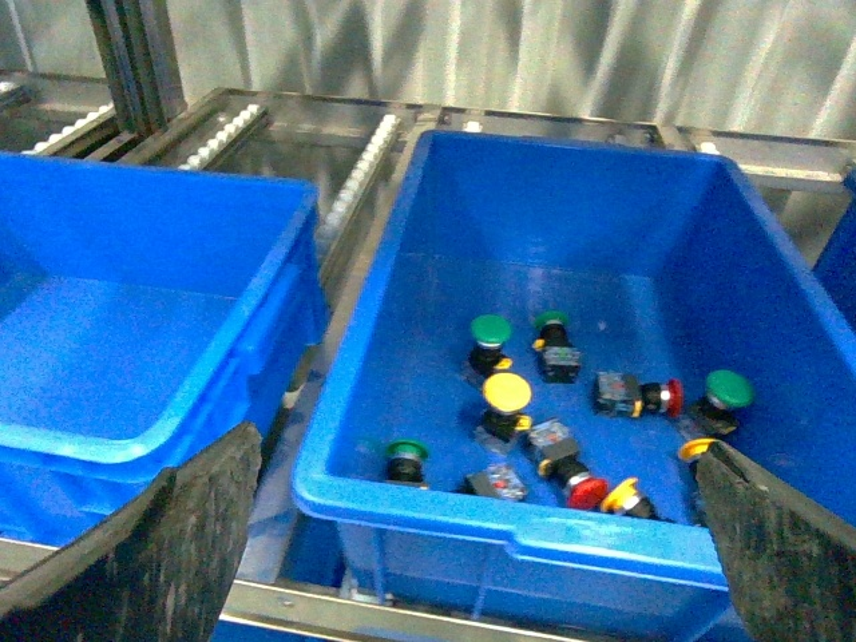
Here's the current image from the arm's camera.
Question: If you were aiming the camera, would you swing it right or left to put the blue bin at column 678, row 280 dead centre?
Options: left | right
Answer: right

Question: Does the blue bin at column 678, row 280 appear somewhere other than left of the photo's centre?
Options: yes | no
Answer: yes

